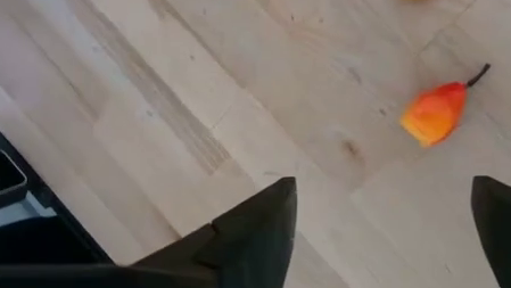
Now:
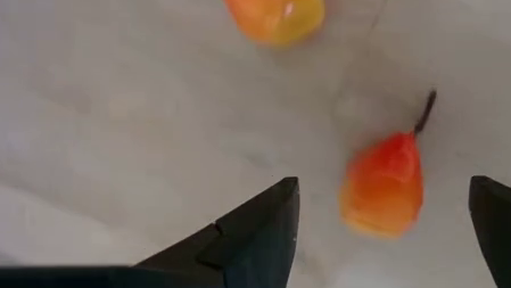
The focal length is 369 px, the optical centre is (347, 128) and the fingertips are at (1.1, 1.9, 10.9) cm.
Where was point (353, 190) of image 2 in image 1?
[410, 111]
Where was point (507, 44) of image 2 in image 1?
out of view
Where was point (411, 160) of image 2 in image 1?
[458, 98]
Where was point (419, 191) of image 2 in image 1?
[455, 122]
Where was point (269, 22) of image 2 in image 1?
out of view
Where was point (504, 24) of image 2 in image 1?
out of view
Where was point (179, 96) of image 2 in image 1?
[323, 13]
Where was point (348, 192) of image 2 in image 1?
[407, 111]
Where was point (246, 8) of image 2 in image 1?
out of view
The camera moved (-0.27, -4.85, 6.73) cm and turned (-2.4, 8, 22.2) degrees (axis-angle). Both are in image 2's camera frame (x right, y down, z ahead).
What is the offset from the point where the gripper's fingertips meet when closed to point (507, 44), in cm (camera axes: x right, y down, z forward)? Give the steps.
In image 1: out of view, so can't triangulate
Depth ≈ 12.2 cm
Right of the camera = (x − centre x) × depth ÷ focal length = (507 − 347) × 12.2 ÷ 369 = 5.3 cm
Down from the camera = (y − centre y) × depth ÷ focal length = (44 − 128) × 12.2 ÷ 369 = -2.8 cm
Offset = (right, down, depth) − fingertips = (5.3, -2.8, 12.2) − (1.1, 1.9, 10.9) = (4.2, -4.7, 1.3) cm
Between the fingers? no
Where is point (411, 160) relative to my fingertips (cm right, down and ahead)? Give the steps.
In image 1: (458, 98)
Lens distortion: small
Without the rotation = (458, 98) rotated by (2.4, -8, -22.2) degrees = (384, 55)
Disparity in y = 55 − 160 = -105 px
Pixels from centre = 55 − 128 = -73 px
Depth = (focal length × move down − pixels from centre × move ahead) ÷ disparity = (369 × (-4.85) − (-73) × 6.73) ÷ (-105) = (-1789.65 − (-491.29)) ÷ (-105) = -1298.36 ÷ (-105) = 12.4 cm
Right of the camera = (x − centre x) × depth ÷ focal length = (411 − 347) × 12.4 ÷ 369 = 2.2 cm
Down from the camera = (y − centre y) × depth ÷ focal length = (160 − 128) × 12.4 ÷ 369 = 1.1 cm
Offset = (right, down, depth) − fingertips = (2.2, 1.1, 12.4) − (1.1, 1.9, 10.9) = (1.1, -0.8, 1.5) cm
Between the fingers? no
